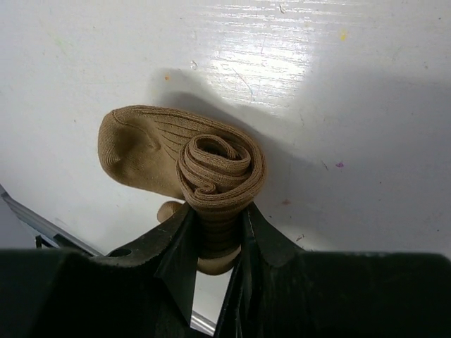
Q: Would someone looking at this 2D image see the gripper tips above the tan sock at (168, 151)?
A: Nope.
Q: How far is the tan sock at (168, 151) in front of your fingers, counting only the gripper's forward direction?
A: I'd say 2.4 cm.
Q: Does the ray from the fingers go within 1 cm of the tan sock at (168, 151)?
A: nope
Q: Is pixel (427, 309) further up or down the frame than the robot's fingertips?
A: In the frame, pixel (427, 309) appears further down.
